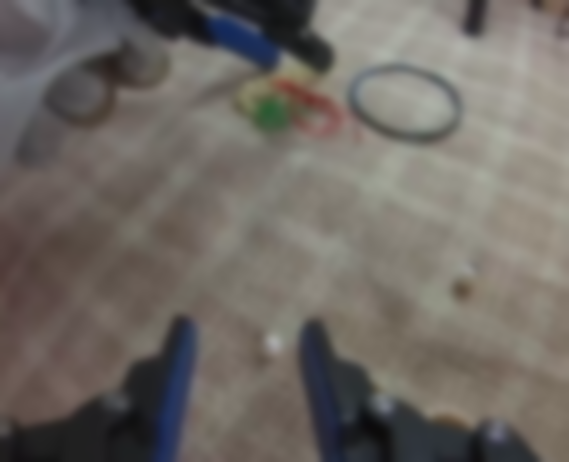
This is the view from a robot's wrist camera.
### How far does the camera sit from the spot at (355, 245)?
17.1 cm

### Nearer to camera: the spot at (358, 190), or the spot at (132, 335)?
the spot at (132, 335)

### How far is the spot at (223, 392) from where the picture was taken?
14.1 cm

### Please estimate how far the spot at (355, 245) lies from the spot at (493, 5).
30.7 cm

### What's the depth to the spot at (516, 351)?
13.7 cm

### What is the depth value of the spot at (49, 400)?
14.1 cm

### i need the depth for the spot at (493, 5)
29.4 cm

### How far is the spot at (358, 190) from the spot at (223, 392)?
11.0 cm

